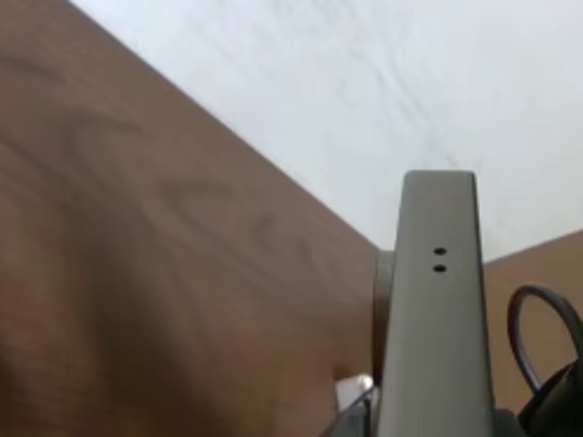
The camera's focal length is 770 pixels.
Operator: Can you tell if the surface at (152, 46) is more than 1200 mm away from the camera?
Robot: no
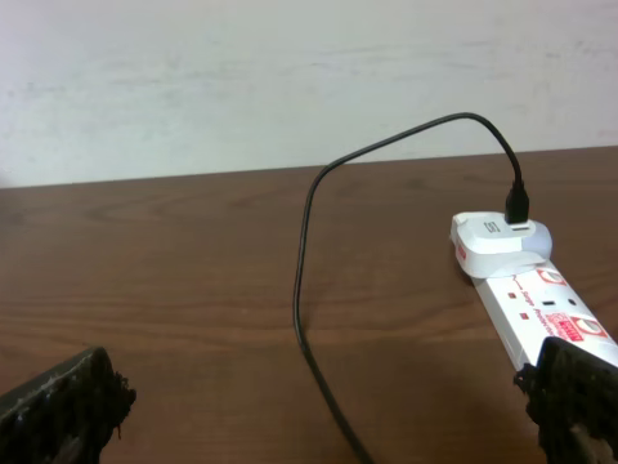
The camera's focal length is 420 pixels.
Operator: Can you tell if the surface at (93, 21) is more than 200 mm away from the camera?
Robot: yes
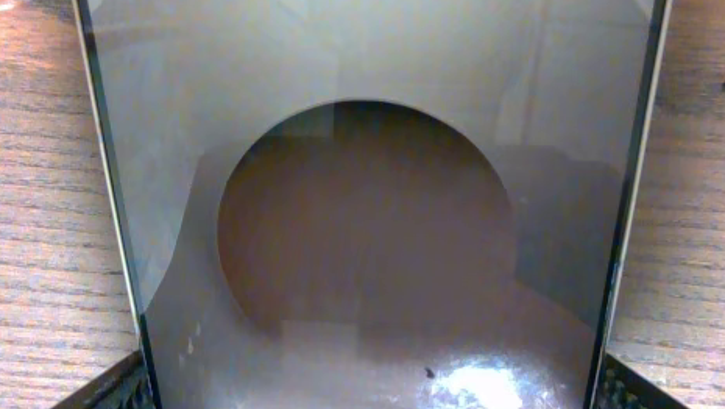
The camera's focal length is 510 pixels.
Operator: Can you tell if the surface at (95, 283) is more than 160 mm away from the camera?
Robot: no
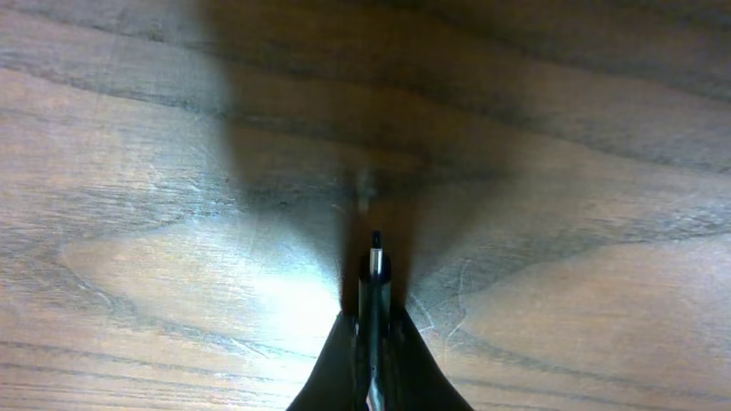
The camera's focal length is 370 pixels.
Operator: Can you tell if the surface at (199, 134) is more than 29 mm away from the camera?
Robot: yes
